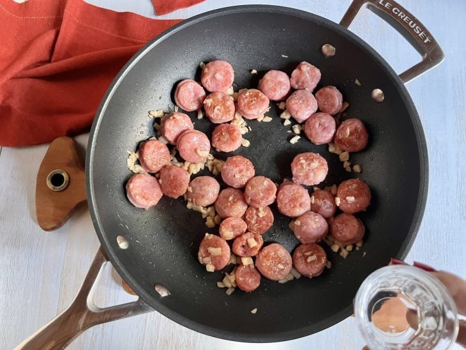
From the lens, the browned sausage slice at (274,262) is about 59.3 cm away.
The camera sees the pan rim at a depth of 58.0 cm.
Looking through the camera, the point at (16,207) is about 63.7 cm away.
